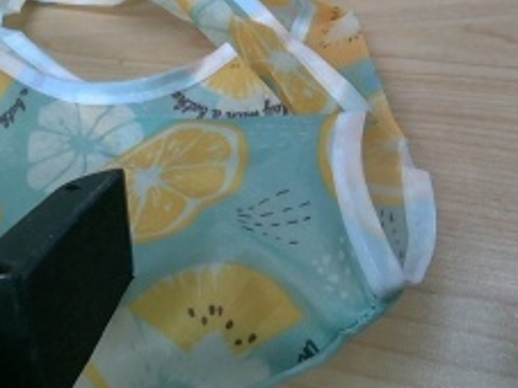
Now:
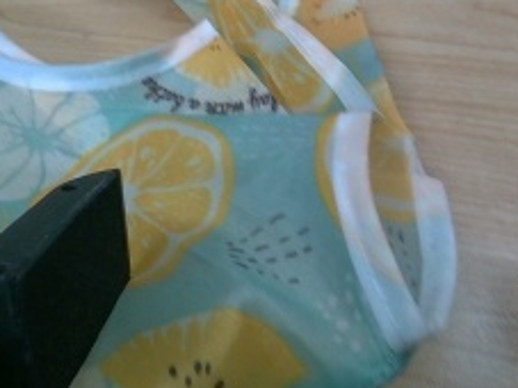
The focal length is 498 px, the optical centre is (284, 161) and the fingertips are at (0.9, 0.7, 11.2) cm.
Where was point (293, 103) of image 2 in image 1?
[302, 114]
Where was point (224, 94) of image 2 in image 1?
[242, 105]
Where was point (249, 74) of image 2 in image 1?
[264, 87]
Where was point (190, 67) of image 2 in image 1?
[213, 82]
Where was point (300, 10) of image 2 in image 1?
[309, 35]
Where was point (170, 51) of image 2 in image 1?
[195, 69]
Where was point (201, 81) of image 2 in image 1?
[223, 93]
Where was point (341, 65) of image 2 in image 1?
[344, 80]
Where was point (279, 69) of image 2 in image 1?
[290, 85]
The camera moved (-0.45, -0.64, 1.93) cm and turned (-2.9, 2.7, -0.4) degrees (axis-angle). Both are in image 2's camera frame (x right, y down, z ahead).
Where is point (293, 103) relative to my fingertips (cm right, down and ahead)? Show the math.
Same point in image 1: (302, 114)
Lens distortion: small
With the camera's turn undone = (302, 114) rotated by (2.9, -2.7, 0.4) degrees = (279, 89)
Shift in x = 279 - 293 = -14 px
Pixels from centre = 279 - 284 = -5 px
Depth = (focal length * move right - pixels from centre * move ahead) / shift = (498 * (-0.45) - (-5) * 1.93) / (-14) = (-224.1 - (-9.65)) / (-14) = -214.45 / (-14) = 15.3 cm
Right of the camera = (x - centre x) * depth / focal length = (293 - 284) * 15.3 / 498 = 0.3 cm
Down from the camera = (y - centre y) * depth / focal length = (103 - 161) * 15.3 / 498 = -1.8 cm
Offset = (right, down, depth) - fingertips = (0.3, -1.8, 15.3) - (0.9, 0.7, 11.2) = (-0.6, -2.5, 4.1) cm
If I closed now, would that point be between the fingertips? no
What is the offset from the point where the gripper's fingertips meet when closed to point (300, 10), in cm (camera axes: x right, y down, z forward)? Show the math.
Same point in image 1: (309, 35)
Lens distortion: small
With the camera's turn undone = (309, 35) rotated by (2.9, -2.7, 0.4) degrees = (287, 8)
Shift in x = 287 - 300 = -13 px
Pixels from centre = 287 - 284 = 3 px
Depth = (focal length * move right - pixels from centre * move ahead) / shift = (498 * (-0.45) - 3 * 1.93) / (-13) = (-224.1 - 5.79) / (-13) = -229.89 / (-13) = 17.7 cm
Right of the camera = (x - centre x) * depth / focal length = (300 - 284) * 17.7 / 498 = 0.6 cm
Down from the camera = (y - centre y) * depth / focal length = (10 - 161) * 17.7 / 498 = -5.4 cm
Offset = (right, down, depth) - fingertips = (0.6, -5.4, 17.7) - (0.9, 0.7, 11.2) = (-0.3, -6.1, 6.5) cm
If I closed now, would that point be between the fingertips? no
